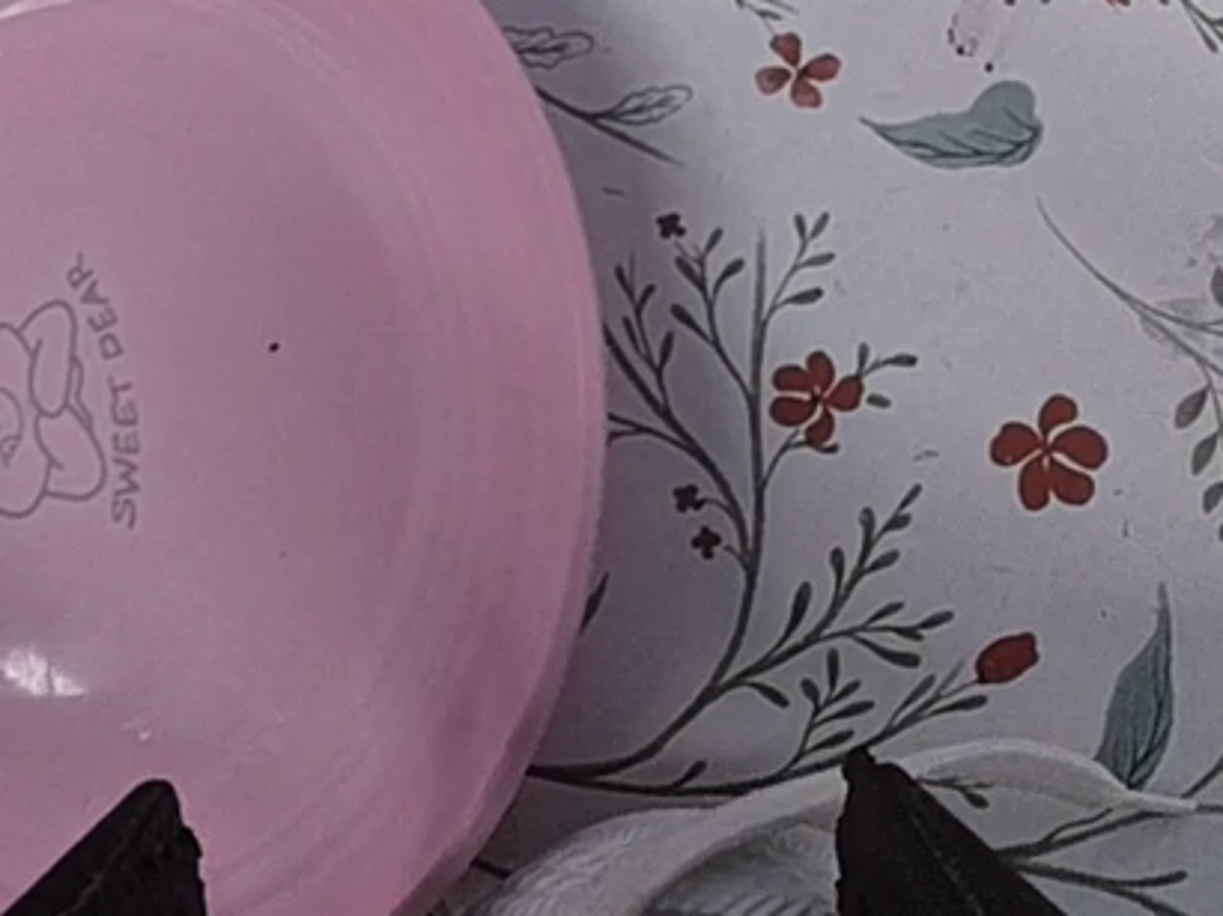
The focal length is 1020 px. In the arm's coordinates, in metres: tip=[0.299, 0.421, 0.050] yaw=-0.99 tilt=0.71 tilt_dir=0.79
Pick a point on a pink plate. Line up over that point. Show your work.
Pink plate: at (99, 404)
Spot straight below the gripper: (569, 758)
Error right in the image ≈ -0.071 m
Error up in the image ≈ 0.052 m
Image right, in the arm's axes = (cos(yaw), sin(yaw)) = (cos(-0.99), sin(-0.99)) = (0.549, -0.836)
Image up, in the arm's axes = (-sin(yaw), cos(yaw)) = (0.836, 0.549)
Move = error right * image right + error up * image up = -0.071 * (0.549, -0.836) + 0.052 * (0.836, 0.549) = (0.004, 0.088) m
Goal = tip + move = (0.299, 0.421) + (0.004, 0.088) = (0.303, 0.509) m
Length of the move = sqrt(0.004^2 + 0.088^2) = 0.088 m
Lined up before the move (within 0.02 m)? 0.088 >= 0.02, so no
